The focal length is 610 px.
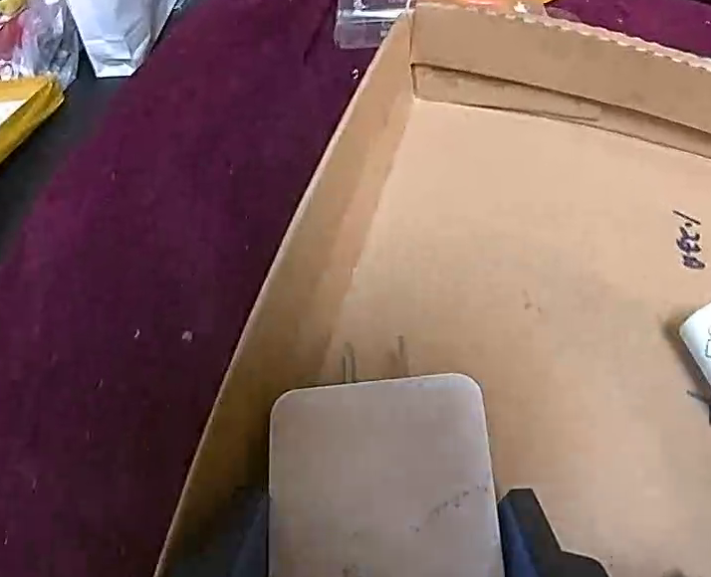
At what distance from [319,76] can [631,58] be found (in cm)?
11.3

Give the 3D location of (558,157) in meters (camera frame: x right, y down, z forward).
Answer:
(0.067, -0.045, 0.194)

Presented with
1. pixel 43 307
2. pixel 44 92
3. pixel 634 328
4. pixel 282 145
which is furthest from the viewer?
pixel 44 92

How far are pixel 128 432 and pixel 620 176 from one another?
0.171 metres

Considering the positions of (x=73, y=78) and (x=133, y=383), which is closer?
(x=133, y=383)

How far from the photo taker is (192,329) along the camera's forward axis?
0.552 ft

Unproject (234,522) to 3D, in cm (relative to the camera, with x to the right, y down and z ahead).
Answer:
(-2.2, 4.2, 10.3)

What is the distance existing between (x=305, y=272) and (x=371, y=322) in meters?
0.030

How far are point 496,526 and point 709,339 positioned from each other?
7.8 cm

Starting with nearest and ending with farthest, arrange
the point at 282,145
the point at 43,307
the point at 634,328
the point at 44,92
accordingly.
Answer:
1. the point at 634,328
2. the point at 43,307
3. the point at 282,145
4. the point at 44,92

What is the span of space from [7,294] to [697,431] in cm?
21.4

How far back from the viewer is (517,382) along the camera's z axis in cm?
15.1

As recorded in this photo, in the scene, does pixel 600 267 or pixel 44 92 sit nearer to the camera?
pixel 600 267

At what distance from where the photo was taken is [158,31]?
78.6cm

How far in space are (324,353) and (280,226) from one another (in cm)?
4.8

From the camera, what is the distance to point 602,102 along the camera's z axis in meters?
0.195

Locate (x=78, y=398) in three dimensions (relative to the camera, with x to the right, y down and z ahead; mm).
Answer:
(-80, 30, 160)

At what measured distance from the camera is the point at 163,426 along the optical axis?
0.153 m

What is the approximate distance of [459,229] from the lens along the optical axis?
7.07 inches

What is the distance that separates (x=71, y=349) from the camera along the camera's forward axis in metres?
0.168

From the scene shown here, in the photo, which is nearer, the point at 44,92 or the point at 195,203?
the point at 195,203

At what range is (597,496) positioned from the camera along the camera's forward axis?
13.2cm

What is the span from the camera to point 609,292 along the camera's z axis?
0.163 m
